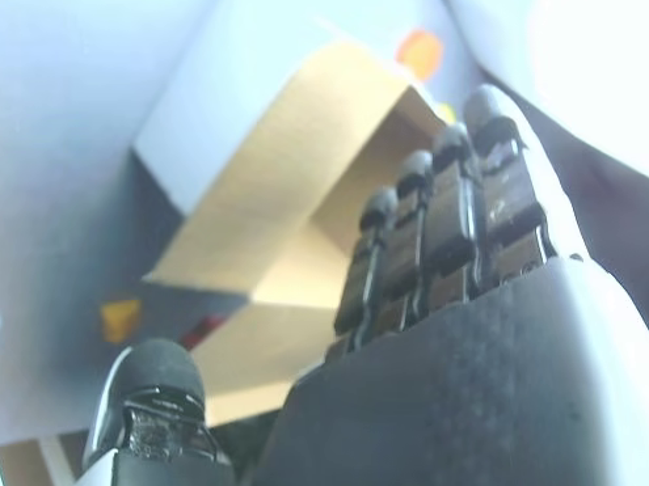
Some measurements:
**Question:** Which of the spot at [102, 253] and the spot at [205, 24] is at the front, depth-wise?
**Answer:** spot at [205, 24]

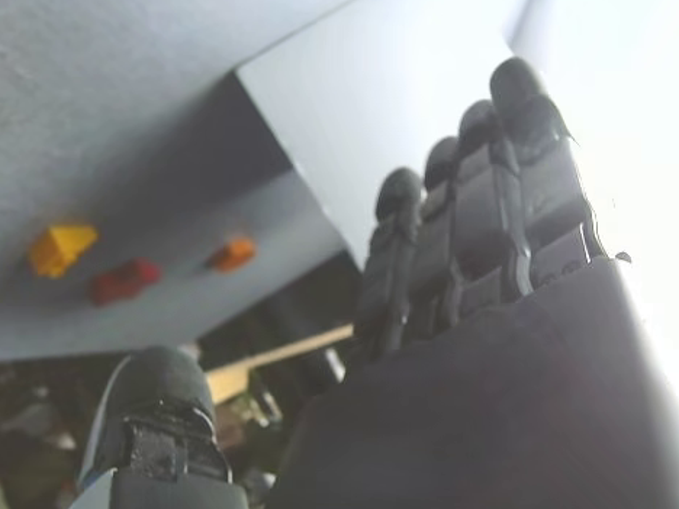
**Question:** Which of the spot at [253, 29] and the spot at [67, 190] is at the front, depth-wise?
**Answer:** spot at [253, 29]

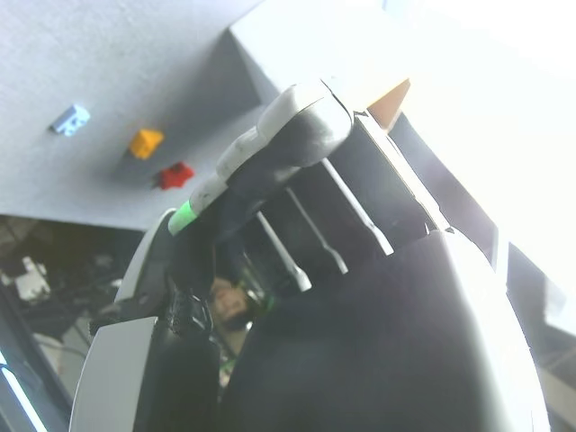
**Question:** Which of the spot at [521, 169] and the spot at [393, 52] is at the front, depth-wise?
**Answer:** spot at [393, 52]

